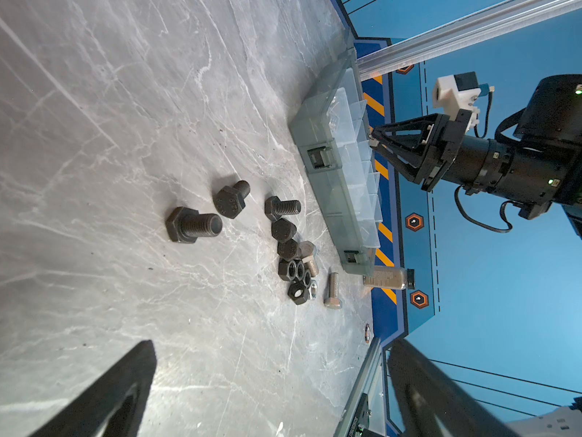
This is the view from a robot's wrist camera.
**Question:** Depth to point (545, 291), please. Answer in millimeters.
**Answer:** 591 millimeters.

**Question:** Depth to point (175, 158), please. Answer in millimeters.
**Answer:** 160 millimeters.

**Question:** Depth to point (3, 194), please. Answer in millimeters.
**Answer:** 90 millimeters.

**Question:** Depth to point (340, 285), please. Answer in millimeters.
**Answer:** 454 millimeters.

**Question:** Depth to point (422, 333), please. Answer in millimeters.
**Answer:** 709 millimeters.

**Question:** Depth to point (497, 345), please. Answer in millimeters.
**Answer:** 637 millimeters.

